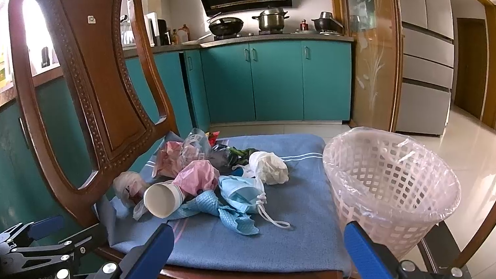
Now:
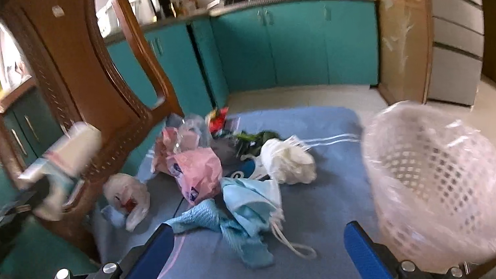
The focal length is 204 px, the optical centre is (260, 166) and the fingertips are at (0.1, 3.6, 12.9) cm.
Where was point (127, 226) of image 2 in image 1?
[134, 215]
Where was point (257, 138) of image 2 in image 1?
[244, 153]
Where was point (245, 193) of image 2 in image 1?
[238, 183]
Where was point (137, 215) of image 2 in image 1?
[143, 207]
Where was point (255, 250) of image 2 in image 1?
[246, 224]
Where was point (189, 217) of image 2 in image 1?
[193, 204]
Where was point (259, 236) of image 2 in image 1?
[248, 215]
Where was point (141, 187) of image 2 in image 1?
[146, 185]
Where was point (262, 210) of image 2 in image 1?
[250, 197]
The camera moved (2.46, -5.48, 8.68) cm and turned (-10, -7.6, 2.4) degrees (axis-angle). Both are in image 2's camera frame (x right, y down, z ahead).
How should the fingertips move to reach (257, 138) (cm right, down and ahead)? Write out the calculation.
Same point in image 1: (244, 153)
Lens distortion: small
Without the rotation = (244, 153) rotated by (10, 7.6, -2.4) degrees = (270, 117)
Shift in y = 117 - 138 = -21 px
Pixels from centre = 117 - 166 = -49 px
Depth = (focal length × move down - pixels from centre × move ahead) / shift = (204 × (-5.48) - (-49) × 8.68) / (-21) = (-1117.92 - (-425.32)) / (-21) = -692.6 / (-21) = 33.0 cm
Right of the camera = (x - centre x) × depth / focal length = (257 - 260) × 33.0 / 204 = -0.5 cm
Down from the camera = (y - centre y) × depth / focal length = (138 - 166) × 33.0 / 204 = -4.5 cm
From the fingertips = (right, down, depth) - fingertips = (-0.5, -4.5, 33.0) - (0.1, 3.6, 12.9) = (-0.6, -8.1, 20.1) cm
Is that point where the fingertips would close? no
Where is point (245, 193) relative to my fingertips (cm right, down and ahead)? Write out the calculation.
Same point in image 1: (238, 183)
Lens distortion: small
Without the rotation = (238, 183) rotated by (10, 7.6, -2.4) degrees = (265, 148)
Shift in y = 148 - 193 = -45 px
Pixels from centre = 148 - 166 = -18 px
Depth = (focal length × move down - pixels from centre × move ahead) / shift = (204 × (-5.48) - (-18) × 8.68) / (-45) = (-1117.92 - (-156.24)) / (-45) = -961.68 / (-45) = 21.4 cm
Right of the camera = (x - centre x) × depth / focal length = (245 - 260) × 21.4 / 204 = -1.6 cm
Down from the camera = (y - centre y) × depth / focal length = (193 - 166) × 21.4 / 204 = 2.8 cm
From the fingertips = (right, down, depth) - fingertips = (-1.6, 2.8, 21.4) - (0.1, 3.6, 12.9) = (-1.7, -0.8, 8.5) cm
Is that point where the fingertips would close? no
